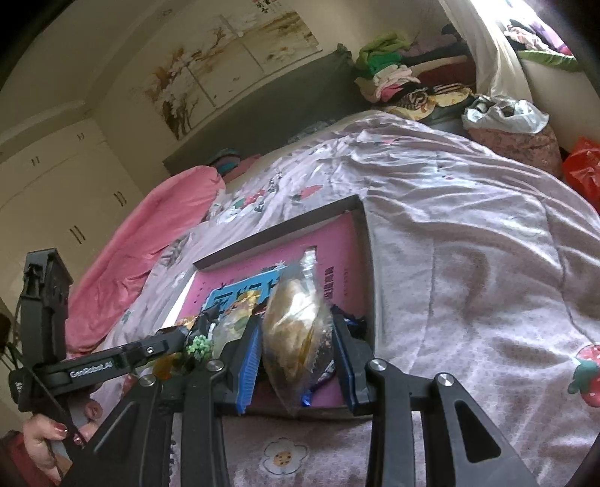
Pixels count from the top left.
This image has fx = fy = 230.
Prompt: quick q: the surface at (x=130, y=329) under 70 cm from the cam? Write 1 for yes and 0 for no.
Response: 1

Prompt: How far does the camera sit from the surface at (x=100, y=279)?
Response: 62.3 cm

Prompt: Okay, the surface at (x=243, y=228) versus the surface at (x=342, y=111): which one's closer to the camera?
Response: the surface at (x=243, y=228)

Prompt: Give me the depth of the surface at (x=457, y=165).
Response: 22.9 cm

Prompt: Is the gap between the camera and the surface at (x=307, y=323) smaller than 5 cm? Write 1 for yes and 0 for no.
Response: 0

